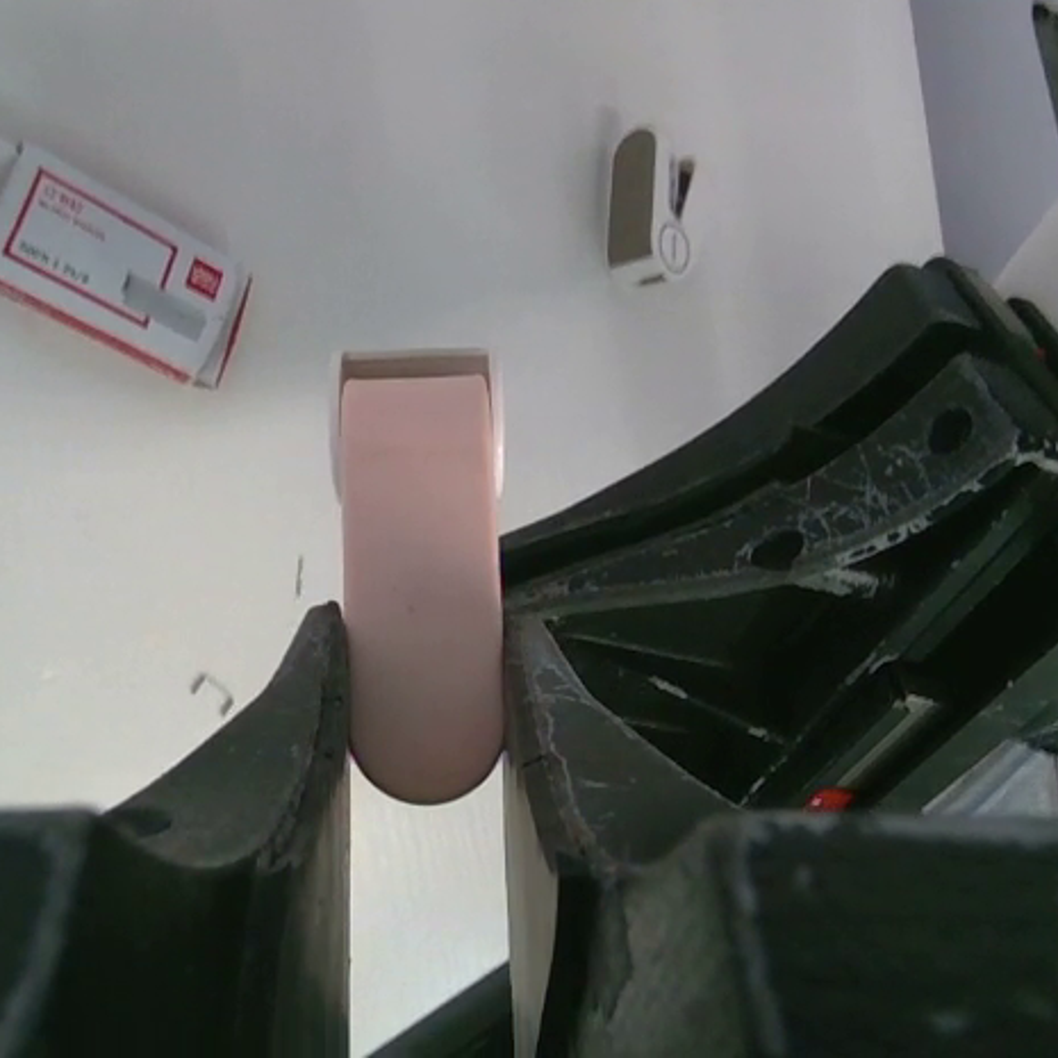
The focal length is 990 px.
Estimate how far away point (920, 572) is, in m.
0.161
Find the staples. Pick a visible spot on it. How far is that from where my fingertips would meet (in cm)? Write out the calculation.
Where the fingertips would meet: pixel (435, 634), depth ≈ 14.9 cm
Staples: pixel (98, 260), depth ≈ 27.0 cm
Forward = object depth - fingertip depth = 27.0 - 14.9 = 12.1 cm
Right of the fingertips ≈ -9.5 cm
Down from the fingertips ≈ -8.9 cm
Straight-line distance = sqrt(forward^2 + right^2 + down^2) = sqrt(12.1^2 + (-9.5)^2 + (-8.9)^2) = 17.8 cm
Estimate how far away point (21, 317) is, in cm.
27.2
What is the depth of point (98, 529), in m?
0.283
